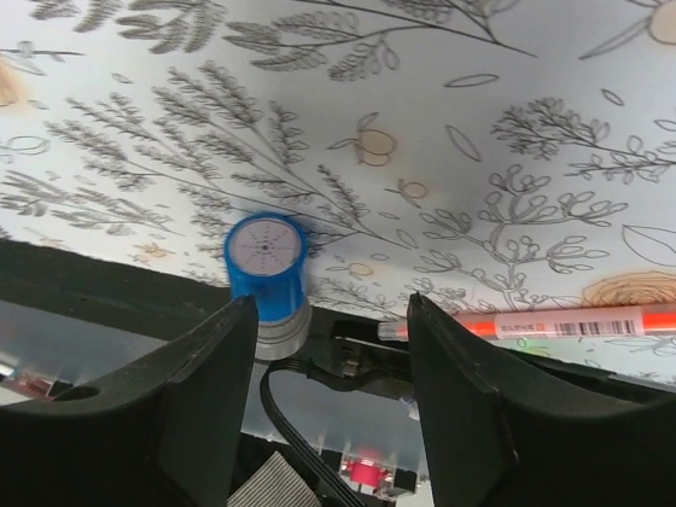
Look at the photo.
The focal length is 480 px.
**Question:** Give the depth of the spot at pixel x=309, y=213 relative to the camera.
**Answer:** 15.6cm

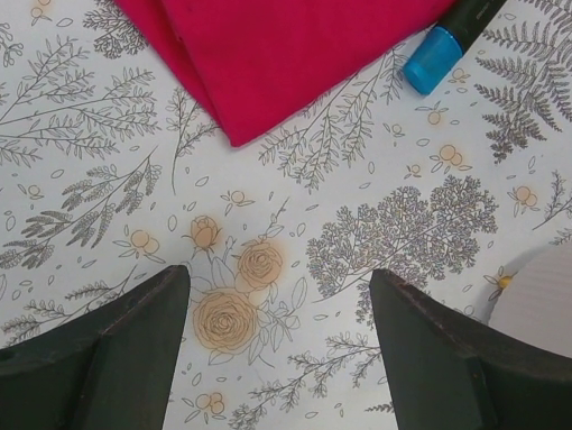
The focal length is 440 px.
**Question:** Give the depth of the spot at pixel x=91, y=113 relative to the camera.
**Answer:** 26.1cm

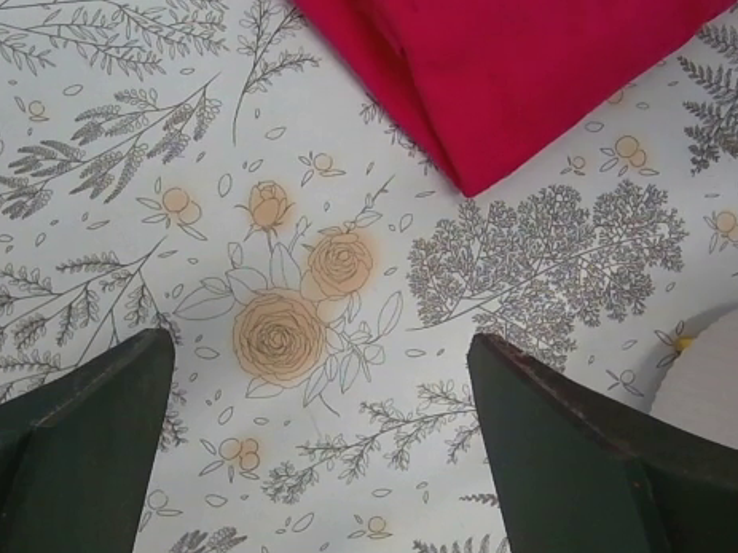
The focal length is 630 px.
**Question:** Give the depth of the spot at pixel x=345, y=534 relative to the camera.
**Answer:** 27.1cm

